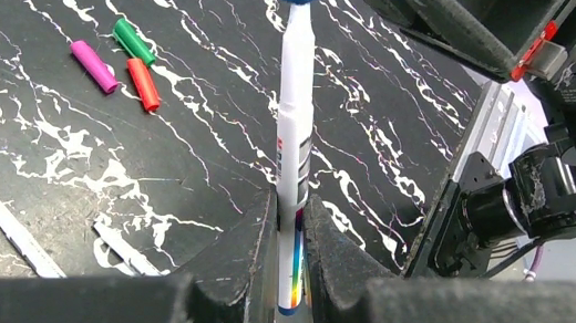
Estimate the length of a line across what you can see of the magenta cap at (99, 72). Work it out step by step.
Actual span ≈ 4.4 cm
Opposite edges: (75, 42), (114, 90)
Span in pixels = sqrt((114 - 75)^2 + (90 - 42)^2) = 62 px
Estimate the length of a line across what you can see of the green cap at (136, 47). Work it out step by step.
Actual span ≈ 4.1 cm
Opposite edges: (116, 24), (151, 63)
Span in pixels = sqrt((151 - 116)^2 + (63 - 24)^2) = 52 px
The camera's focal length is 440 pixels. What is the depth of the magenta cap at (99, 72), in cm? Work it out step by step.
Depth = focal length * actual span / span in pixels = 440 * 4.4 / 62 = 31.2 cm
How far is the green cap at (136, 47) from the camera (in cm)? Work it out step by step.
Depth = focal length * actual span / span in pixels = 440 * 4.1 / 52 = 34.7 cm
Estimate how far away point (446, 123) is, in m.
0.564
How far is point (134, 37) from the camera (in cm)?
34.3
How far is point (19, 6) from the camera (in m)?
0.312
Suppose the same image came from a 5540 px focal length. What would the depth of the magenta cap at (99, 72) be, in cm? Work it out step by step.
Depth = focal length * actual span / span in pixels = 5540 * 4.4 / 62 = 393.2 cm
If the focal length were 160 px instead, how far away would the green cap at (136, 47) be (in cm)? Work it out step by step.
Depth = focal length * actual span / span in pixels = 160 * 4.1 / 52 = 12.6 cm
